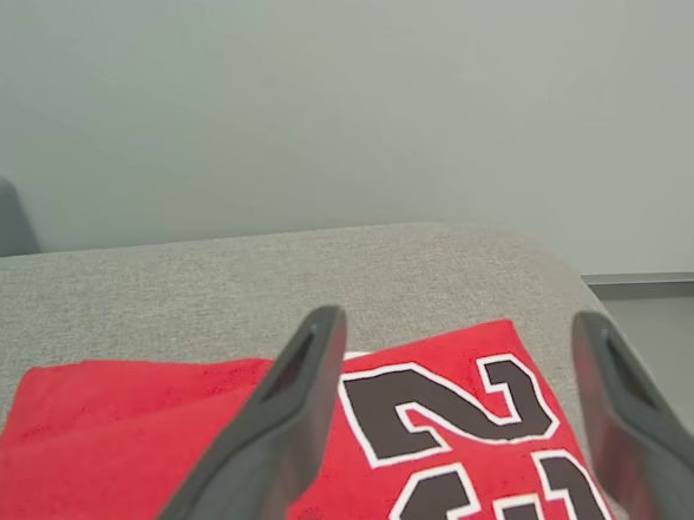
<question>10 centimetres: is the spot at [116, 318] farther than that from the camera?</question>
<answer>Yep.</answer>
<question>What's the 3D distance the spot at [50, 409] to the spot at [630, 195]? A rough figure will do. Say it as you would aloud.</question>
<answer>Sixty-seven centimetres.</answer>
<question>Report the depth value at the spot at [630, 195]. A rough figure will do. Say it as you would aloud.</question>
<answer>Sixty-nine centimetres.</answer>
